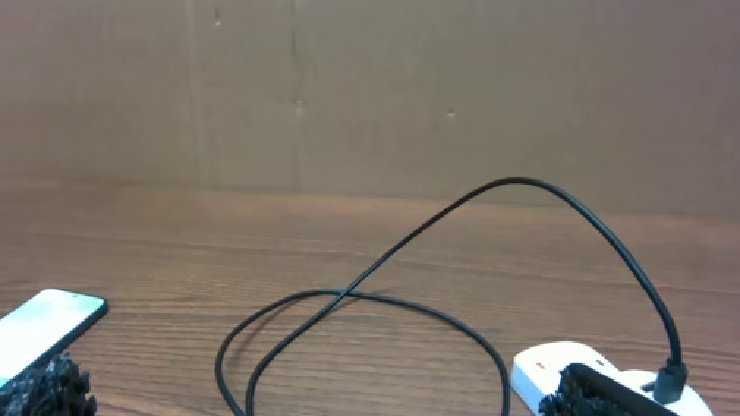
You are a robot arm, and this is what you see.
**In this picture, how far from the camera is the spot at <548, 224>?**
57.8 centimetres

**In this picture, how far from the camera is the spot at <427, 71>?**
57.3 centimetres

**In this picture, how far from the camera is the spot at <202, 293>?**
43.3 centimetres

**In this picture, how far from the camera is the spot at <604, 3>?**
52.5 centimetres

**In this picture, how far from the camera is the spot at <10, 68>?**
63.0 centimetres

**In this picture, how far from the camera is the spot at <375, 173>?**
63.3 centimetres

